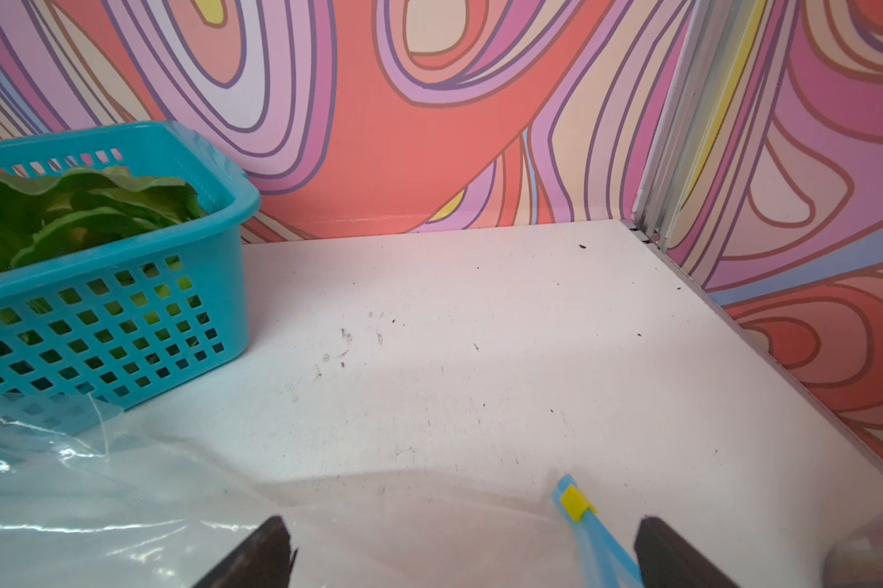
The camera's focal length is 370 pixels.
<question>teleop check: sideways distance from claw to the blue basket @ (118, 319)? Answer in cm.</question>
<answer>It's 18.3cm to the left.</answer>
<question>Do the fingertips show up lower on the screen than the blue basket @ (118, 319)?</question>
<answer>Yes.</answer>
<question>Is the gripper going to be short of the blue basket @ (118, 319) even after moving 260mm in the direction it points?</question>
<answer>no</answer>
